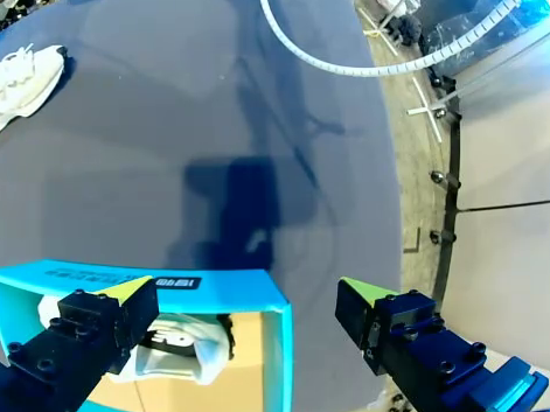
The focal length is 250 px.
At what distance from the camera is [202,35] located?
33.7 cm

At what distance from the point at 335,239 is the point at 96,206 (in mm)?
359

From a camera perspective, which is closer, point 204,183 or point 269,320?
point 269,320

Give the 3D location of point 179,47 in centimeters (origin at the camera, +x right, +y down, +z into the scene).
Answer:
(-15.5, -26.6, 32.9)

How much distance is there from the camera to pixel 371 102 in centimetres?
38.5

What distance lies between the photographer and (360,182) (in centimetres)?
36.9

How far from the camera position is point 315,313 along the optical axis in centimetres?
34.5

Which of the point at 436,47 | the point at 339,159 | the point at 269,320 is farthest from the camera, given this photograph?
the point at 436,47

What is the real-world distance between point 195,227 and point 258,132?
0.527 feet

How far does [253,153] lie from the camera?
1.119 ft

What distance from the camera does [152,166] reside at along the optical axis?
0.314 m

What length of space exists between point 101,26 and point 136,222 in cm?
41.0

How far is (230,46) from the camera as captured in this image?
34.5cm

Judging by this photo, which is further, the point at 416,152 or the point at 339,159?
the point at 416,152

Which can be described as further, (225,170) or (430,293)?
(430,293)

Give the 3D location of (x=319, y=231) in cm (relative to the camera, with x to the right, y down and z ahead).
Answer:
(6.4, 3.7, 35.2)

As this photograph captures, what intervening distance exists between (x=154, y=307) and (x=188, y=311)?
0.095 metres

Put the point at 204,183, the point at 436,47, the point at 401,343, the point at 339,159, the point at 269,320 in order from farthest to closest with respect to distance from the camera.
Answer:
1. the point at 436,47
2. the point at 339,159
3. the point at 204,183
4. the point at 269,320
5. the point at 401,343

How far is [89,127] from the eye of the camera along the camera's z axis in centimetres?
29.5

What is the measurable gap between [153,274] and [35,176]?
28.6 centimetres

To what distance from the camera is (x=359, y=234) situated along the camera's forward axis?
0.364m

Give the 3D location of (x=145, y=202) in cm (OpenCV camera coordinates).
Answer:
(-17.9, -0.3, 30.9)

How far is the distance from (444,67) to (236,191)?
1.826 meters
